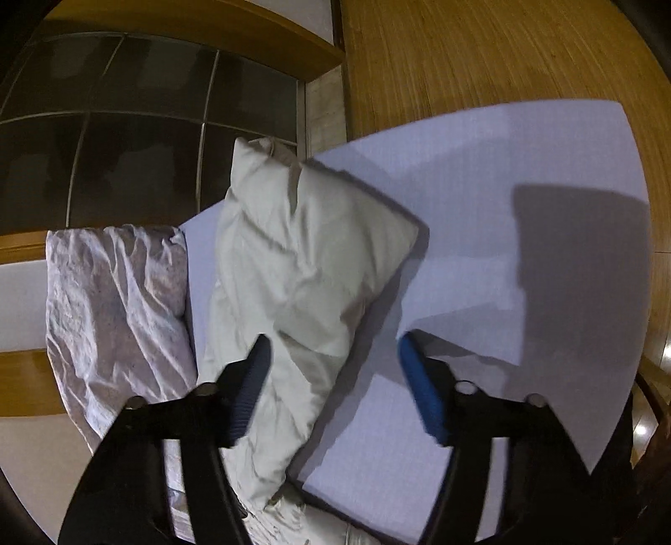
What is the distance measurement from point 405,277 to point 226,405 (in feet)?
0.313

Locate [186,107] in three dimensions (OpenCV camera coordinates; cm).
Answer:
(-57.9, -65.0, 73.2)

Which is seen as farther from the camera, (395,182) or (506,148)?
(395,182)

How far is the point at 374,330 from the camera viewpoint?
13.4cm

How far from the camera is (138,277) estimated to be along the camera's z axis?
284 millimetres

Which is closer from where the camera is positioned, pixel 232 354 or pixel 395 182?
pixel 395 182

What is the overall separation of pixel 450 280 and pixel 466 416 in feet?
0.209

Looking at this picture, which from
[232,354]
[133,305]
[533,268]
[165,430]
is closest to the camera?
[165,430]

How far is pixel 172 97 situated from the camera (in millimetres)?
671

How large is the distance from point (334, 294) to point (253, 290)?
65mm

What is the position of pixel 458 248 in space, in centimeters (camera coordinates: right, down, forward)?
(5.4, -1.1, 10.4)

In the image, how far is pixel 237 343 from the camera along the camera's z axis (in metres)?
0.197

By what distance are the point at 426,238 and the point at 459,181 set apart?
3.1 centimetres

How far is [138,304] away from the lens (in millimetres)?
283

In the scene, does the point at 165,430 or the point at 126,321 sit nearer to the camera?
the point at 165,430

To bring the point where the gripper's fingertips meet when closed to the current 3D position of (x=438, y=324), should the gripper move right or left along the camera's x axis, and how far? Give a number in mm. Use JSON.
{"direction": "right", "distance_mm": 47}

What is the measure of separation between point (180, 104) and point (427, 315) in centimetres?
110.4

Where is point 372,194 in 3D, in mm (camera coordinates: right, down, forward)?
(19, -41, 129)

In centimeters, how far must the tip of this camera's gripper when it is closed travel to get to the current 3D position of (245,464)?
21.9

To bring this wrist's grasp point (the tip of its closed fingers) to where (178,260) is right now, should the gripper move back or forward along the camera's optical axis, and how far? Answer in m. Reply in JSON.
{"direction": "forward", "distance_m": 0.183}

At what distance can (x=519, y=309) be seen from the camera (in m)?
0.087

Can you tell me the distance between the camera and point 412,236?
0.110m

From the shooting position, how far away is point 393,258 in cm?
11.4

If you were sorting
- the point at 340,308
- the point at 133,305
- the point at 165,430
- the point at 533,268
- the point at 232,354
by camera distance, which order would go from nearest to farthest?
1. the point at 165,430
2. the point at 533,268
3. the point at 340,308
4. the point at 232,354
5. the point at 133,305

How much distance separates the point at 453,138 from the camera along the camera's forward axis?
0.100 m

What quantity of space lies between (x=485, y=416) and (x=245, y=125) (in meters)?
1.190

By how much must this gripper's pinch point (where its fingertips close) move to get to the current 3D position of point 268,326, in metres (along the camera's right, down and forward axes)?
(-0.041, -0.005, 0.021)
